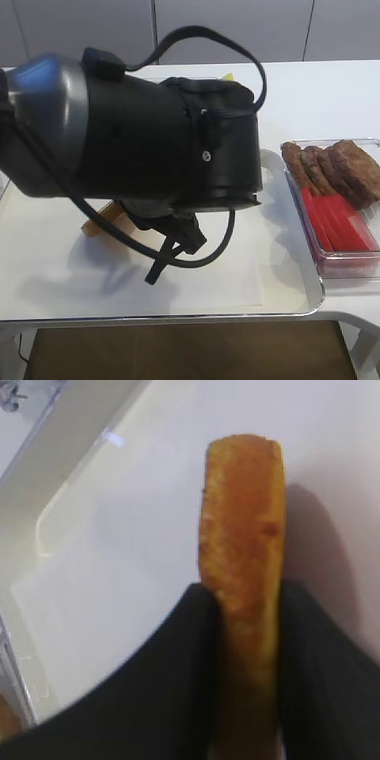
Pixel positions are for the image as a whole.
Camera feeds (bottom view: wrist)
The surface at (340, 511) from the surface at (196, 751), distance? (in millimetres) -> around 100 mm
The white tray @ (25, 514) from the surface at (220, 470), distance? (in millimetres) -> around 192 mm
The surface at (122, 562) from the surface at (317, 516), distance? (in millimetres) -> around 105 mm
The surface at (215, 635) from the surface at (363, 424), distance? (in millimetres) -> around 87 mm
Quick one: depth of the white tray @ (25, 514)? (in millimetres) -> around 287 mm
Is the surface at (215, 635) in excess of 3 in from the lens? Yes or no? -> yes
